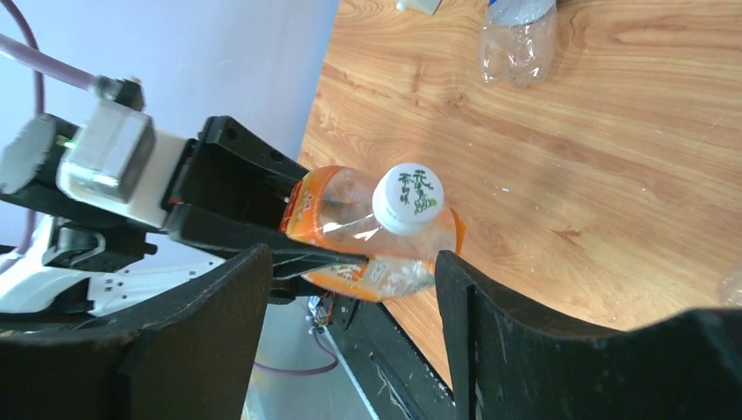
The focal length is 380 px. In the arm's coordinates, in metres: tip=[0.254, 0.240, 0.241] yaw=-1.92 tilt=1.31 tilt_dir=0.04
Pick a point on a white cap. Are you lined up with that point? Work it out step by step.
White cap: at (408, 192)
Spot straight below the gripper: (616, 270)
Gap right in the picture: about 0.006 m (measured parallel to the ground, though from here the point appears left of the landing spot)
Gap up in the picture: about 0.028 m
Picture right, in the arm's axes = (cos(yaw), sin(yaw)) = (cos(-1.92), sin(-1.92)) = (-0.342, -0.940)
Picture up, in the arm's axes = (-sin(yaw), cos(yaw)) = (0.940, -0.342)
Move = gap right * picture right + gap up * picture up = 0.006 * (-0.342, -0.940) + 0.028 * (0.940, -0.342) = (0.024, -0.015) m
New position = tip + move = (0.254, 0.240) + (0.024, -0.015) = (0.278, 0.225) m
Length of the move = sqrt(0.024^2 + (-0.015)^2) = 0.028 m
Lined up (within 0.02 m)? 0.028 >= 0.02, so no
